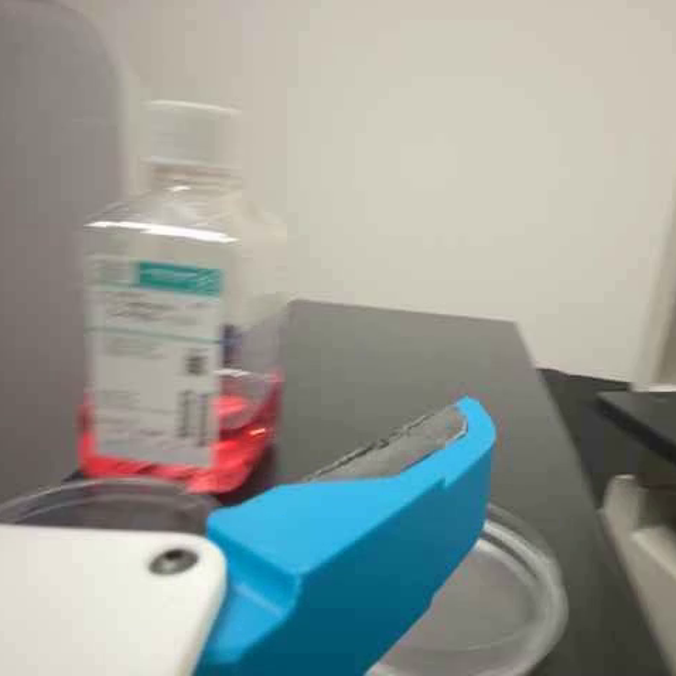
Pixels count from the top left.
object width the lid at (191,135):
25 mm
